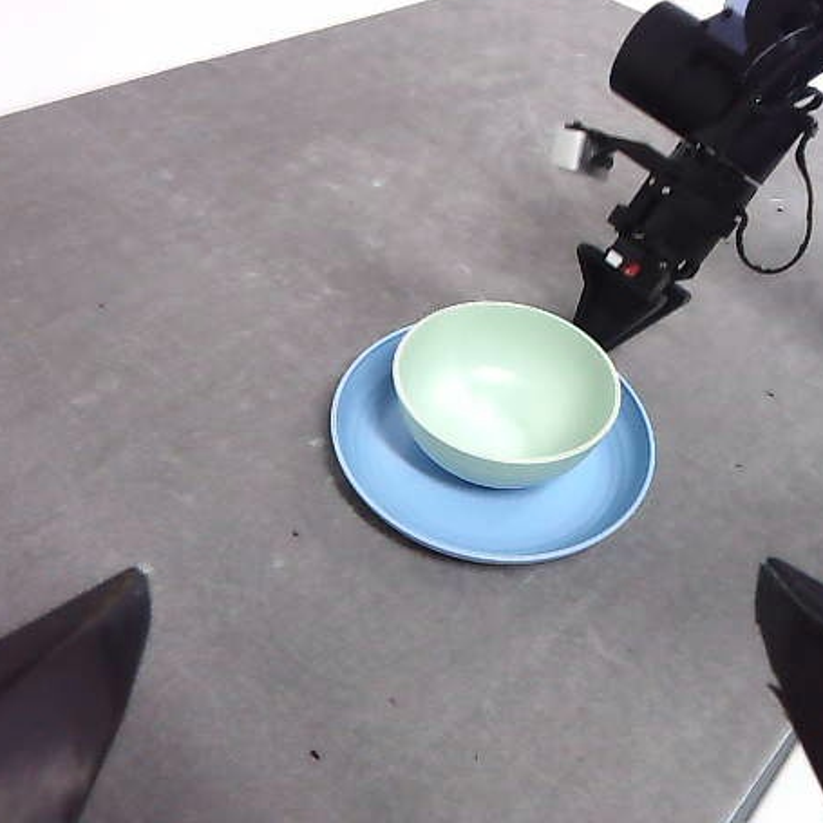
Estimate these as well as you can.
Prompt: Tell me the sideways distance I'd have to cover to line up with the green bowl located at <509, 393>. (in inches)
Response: Right 1.3 in.

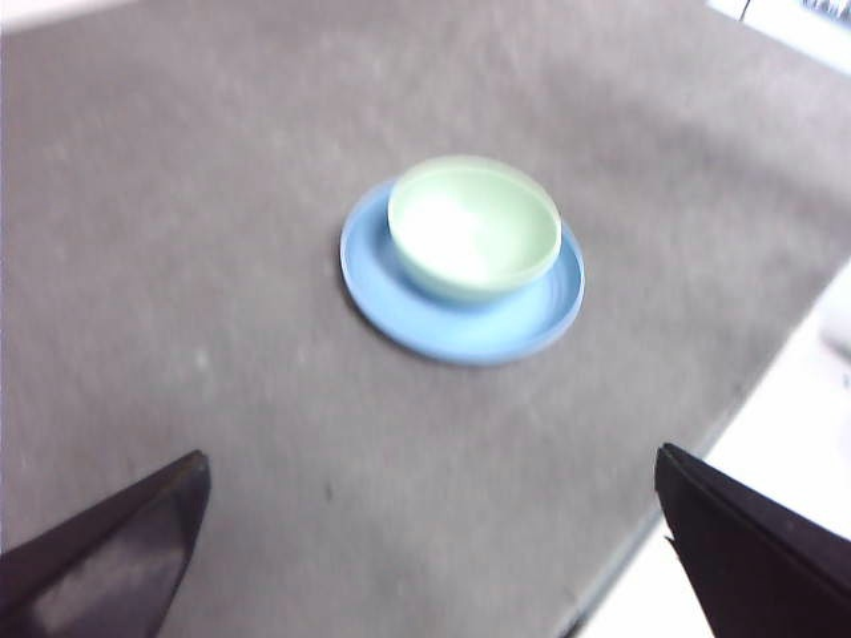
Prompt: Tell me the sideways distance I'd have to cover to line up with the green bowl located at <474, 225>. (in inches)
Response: Right 1.3 in.

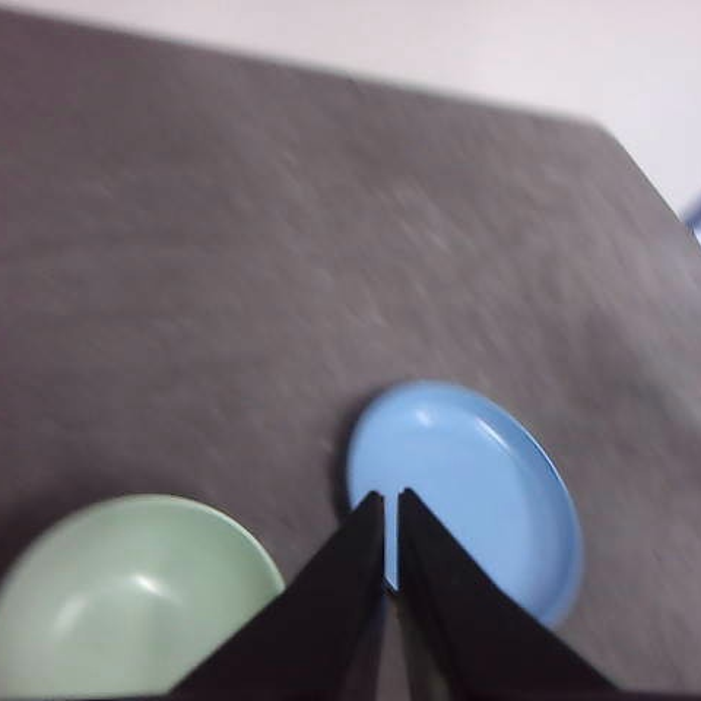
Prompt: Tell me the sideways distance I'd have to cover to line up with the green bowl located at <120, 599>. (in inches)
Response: Left 5.9 in.

